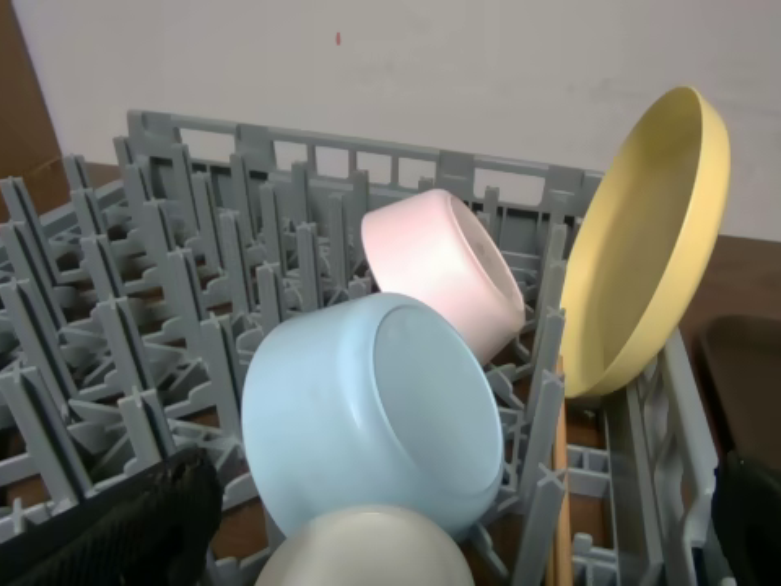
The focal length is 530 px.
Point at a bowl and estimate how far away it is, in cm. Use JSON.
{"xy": [371, 417], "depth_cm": 17.9}
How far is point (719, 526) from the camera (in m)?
0.09
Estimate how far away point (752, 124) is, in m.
0.55
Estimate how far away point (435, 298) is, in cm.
27.1
